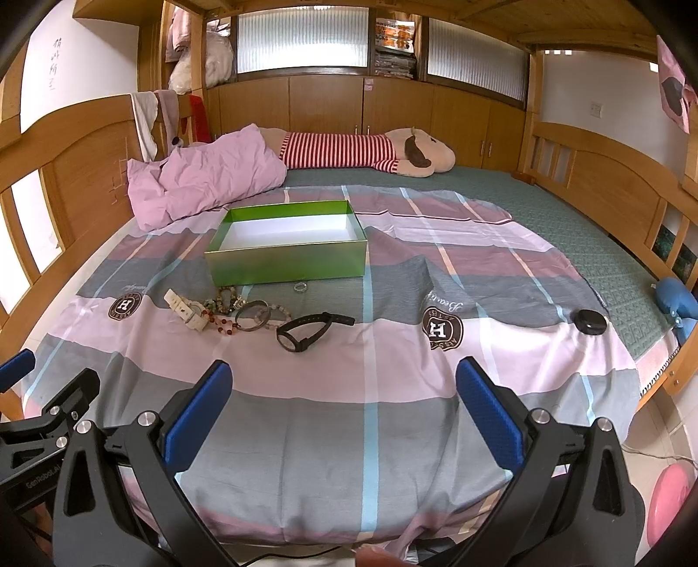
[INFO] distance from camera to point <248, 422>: 26 cm.
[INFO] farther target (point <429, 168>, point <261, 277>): Point <429, 168>.
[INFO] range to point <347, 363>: 33 cm.
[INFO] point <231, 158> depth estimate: 77 cm.
